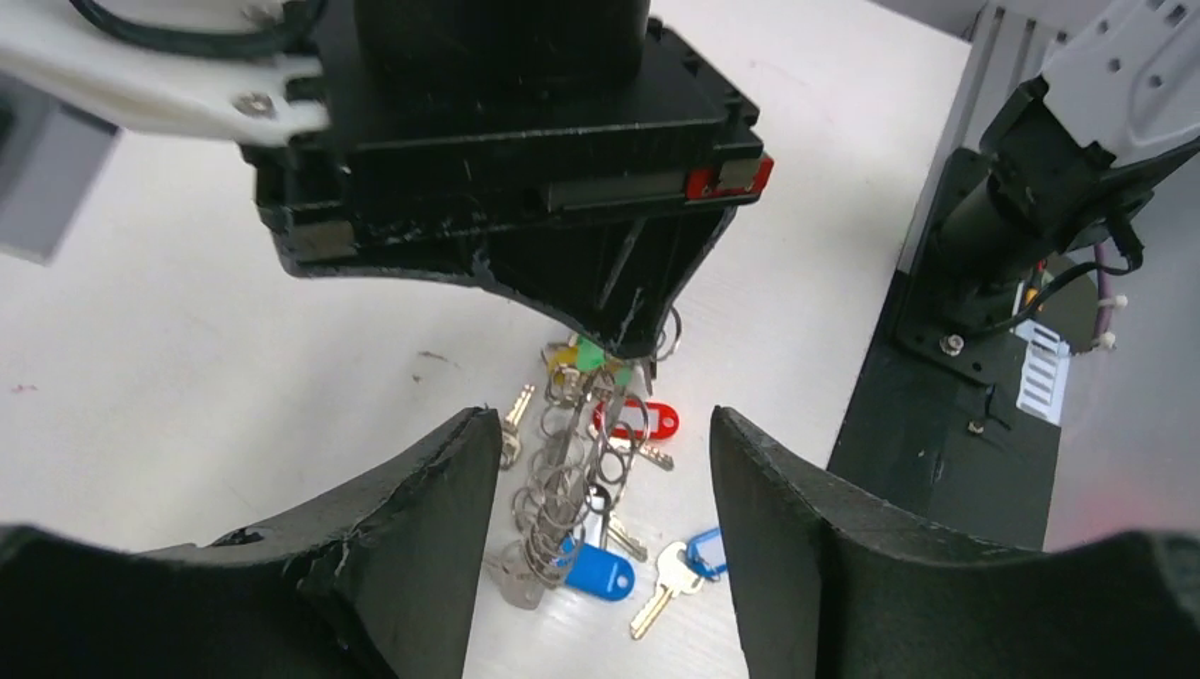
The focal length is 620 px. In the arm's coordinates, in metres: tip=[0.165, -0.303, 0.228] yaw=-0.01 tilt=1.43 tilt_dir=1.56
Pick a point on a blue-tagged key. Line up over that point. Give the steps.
Blue-tagged key: at (706, 548)
Spot straight below the gripper: (600, 579)
Error right in the image ≈ 0.057 m
Error up in the image ≈ 0.019 m
Image right, in the arm's axes = (cos(yaw), sin(yaw)) = (cos(-0.01), sin(-0.01)) = (1.000, -0.010)
Image up, in the arm's axes = (-sin(yaw), cos(yaw)) = (0.010, 1.000)
Move = error right * image right + error up * image up = 0.057 * (1.000, -0.010) + 0.019 * (0.010, 1.000) = (0.057, 0.018) m
Goal = tip + move = (0.165, -0.303) + (0.057, 0.018) = (0.222, -0.285) m
Length of the move = sqrt(0.057^2 + 0.018^2) = 0.060 m
Already lined up (within 0.02 m)? 0.060 >= 0.02, so no
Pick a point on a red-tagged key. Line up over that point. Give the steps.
Red-tagged key: at (664, 418)
Spot straight below the gripper: (600, 579)
Error right in the image ≈ 0.036 m
Error up in the image ≈ 0.090 m
Image right, in the arm's axes = (cos(yaw), sin(yaw)) = (cos(-0.01), sin(-0.01)) = (1.000, -0.010)
Image up, in the arm's axes = (-sin(yaw), cos(yaw)) = (0.010, 1.000)
Move = error right * image right + error up * image up = 0.036 * (1.000, -0.010) + 0.090 * (0.010, 1.000) = (0.037, 0.090) m
Goal = tip + move = (0.165, -0.303) + (0.037, 0.090) = (0.202, -0.213) m
Length of the move = sqrt(0.037^2 + 0.090^2) = 0.097 m
Already lined up (within 0.02 m)? 0.097 >= 0.02, so no
